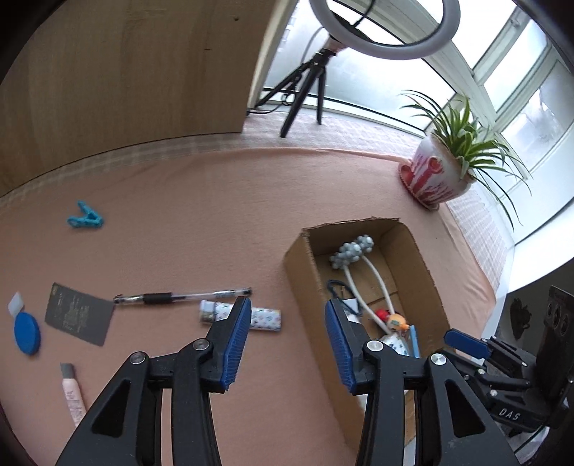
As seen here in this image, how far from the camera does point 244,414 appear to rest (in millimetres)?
166

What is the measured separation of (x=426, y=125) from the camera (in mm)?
793

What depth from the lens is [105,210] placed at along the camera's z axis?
0.205 metres

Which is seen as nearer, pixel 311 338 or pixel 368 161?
pixel 311 338

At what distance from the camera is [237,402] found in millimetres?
170

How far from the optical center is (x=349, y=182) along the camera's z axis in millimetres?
384

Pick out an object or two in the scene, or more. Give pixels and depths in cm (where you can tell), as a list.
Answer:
- black card [79,317]
- pink tube [73,392]
- patterned lighter [265,319]: 21.2 cm
- blue clip [85,218]
- clear pen [183,296]
- blue round cap [26,333]

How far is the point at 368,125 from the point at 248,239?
1.867ft

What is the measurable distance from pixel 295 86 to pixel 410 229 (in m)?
0.358

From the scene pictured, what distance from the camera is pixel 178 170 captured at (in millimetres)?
271

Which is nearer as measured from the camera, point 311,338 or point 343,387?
point 343,387

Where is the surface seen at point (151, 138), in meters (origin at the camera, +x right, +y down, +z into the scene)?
(-0.221, -0.172, 0.275)

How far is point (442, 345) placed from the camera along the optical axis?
0.226 meters

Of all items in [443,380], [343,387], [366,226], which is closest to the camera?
[443,380]

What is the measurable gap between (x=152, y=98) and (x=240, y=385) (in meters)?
0.387

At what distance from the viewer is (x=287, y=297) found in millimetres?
242

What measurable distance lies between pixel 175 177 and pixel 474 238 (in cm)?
82.0

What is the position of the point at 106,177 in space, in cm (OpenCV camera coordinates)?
(-25.9, -9.6, 22.5)
